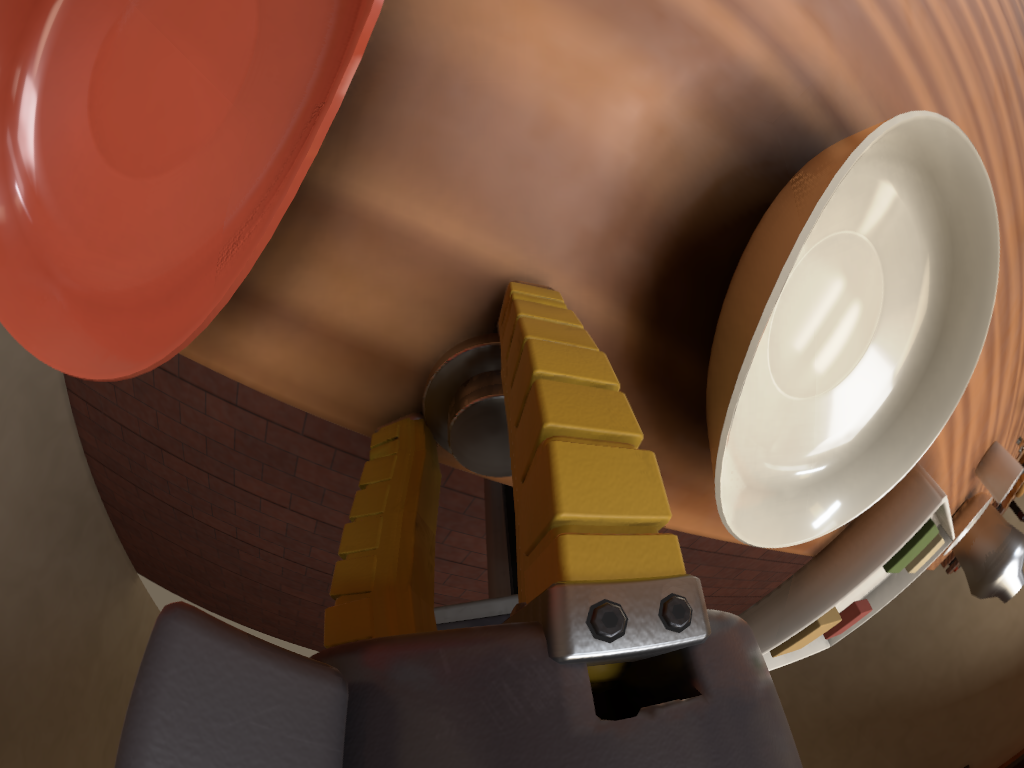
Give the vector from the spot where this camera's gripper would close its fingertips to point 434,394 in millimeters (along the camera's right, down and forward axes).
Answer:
(-23, -6, -7)

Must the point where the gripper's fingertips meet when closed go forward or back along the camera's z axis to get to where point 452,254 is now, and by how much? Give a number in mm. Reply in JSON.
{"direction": "back", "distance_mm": 24}

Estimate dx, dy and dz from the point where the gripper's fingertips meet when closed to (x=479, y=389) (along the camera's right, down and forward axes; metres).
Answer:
(-0.006, -0.008, -0.018)

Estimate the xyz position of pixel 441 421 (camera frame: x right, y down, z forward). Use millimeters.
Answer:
(-26, 14, 141)

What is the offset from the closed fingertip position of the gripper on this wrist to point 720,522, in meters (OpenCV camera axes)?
(0.137, 0.079, 0.071)

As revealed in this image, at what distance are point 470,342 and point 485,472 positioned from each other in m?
0.05

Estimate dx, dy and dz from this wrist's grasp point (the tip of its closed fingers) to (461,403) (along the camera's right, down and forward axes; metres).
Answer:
(-0.012, -0.004, -0.019)

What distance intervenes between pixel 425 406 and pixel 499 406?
32 millimetres

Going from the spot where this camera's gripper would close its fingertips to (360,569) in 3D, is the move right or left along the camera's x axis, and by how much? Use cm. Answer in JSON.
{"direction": "left", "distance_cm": 3.5}

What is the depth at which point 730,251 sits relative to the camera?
121 mm

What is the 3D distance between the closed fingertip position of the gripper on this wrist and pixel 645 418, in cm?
6.4

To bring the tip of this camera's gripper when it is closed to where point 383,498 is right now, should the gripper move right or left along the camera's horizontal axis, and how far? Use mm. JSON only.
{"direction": "left", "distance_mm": 34}

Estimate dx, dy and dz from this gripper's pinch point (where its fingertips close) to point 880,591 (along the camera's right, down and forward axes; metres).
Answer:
(0.763, 0.417, 0.309)

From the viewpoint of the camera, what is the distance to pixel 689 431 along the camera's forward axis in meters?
0.17

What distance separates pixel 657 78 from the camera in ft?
0.29

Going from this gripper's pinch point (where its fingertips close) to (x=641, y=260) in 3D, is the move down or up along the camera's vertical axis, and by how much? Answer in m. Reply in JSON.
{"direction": "up", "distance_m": 0.052}

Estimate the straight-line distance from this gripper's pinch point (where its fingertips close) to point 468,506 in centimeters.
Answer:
154.7

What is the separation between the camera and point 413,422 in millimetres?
139

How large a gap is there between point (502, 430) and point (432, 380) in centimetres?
3.0

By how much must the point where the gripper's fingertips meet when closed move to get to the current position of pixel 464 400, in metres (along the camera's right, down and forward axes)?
(-0.011, -0.005, -0.019)
